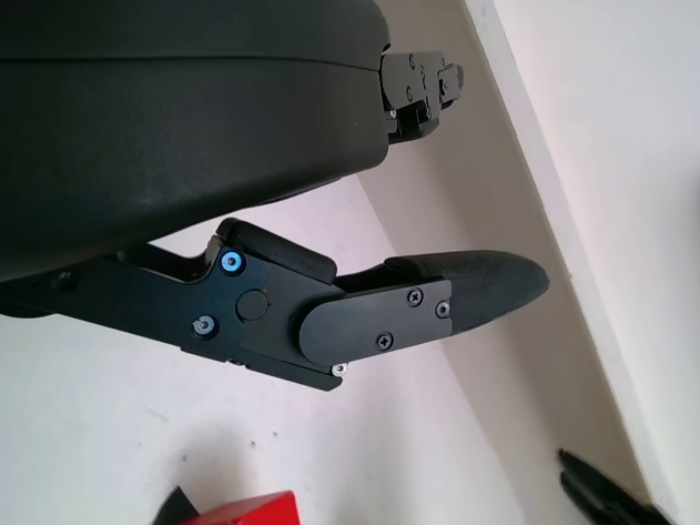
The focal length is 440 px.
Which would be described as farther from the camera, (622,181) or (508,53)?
(622,181)

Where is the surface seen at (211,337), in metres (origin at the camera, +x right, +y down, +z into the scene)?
(-0.025, 0.014, 0.079)

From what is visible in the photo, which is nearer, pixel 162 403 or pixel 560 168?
pixel 162 403

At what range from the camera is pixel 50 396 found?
18.0 centimetres

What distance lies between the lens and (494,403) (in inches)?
26.14

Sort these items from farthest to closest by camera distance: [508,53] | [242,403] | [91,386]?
[508,53] > [242,403] > [91,386]

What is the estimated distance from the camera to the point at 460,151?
50.6 centimetres

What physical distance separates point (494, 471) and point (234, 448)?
0.495 m

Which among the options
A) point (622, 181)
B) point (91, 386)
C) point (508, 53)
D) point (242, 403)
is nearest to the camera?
point (91, 386)

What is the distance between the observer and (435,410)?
1.669ft

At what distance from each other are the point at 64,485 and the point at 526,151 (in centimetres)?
46.0

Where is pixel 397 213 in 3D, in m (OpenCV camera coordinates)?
(0.063, -0.064, 0.572)

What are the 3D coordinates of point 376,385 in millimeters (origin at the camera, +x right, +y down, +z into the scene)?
(25, 115, 408)

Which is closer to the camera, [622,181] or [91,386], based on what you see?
[91,386]

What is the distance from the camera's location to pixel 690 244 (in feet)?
1.804

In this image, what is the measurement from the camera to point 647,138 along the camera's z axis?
0.495m

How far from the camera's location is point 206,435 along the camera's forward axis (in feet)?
0.778

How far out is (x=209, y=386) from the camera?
248 millimetres

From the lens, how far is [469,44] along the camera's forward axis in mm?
438

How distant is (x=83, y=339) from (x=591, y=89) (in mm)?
522

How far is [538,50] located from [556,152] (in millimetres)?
110

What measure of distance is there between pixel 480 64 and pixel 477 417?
49.6 centimetres

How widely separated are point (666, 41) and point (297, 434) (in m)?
0.544
